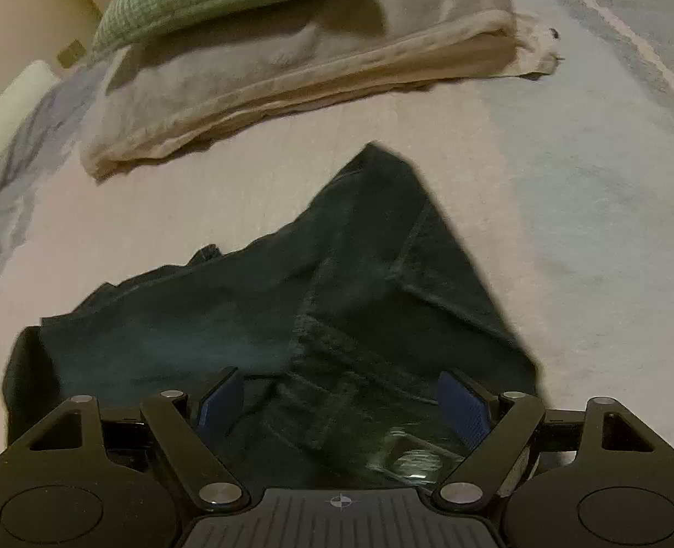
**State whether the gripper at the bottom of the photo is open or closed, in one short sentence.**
The gripper is open.

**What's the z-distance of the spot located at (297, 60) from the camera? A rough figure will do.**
The camera's distance to the spot located at (297, 60) comes out to 0.48 m.

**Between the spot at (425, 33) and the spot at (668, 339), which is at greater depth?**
Between the spot at (425, 33) and the spot at (668, 339), the one lying at greater depth is the spot at (425, 33).

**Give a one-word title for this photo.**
Bedding

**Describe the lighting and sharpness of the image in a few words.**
Dim lighting, slightly soft focus

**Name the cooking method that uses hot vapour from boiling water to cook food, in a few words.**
Steaming

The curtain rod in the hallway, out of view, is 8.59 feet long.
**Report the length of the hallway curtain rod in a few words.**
8.59 feet

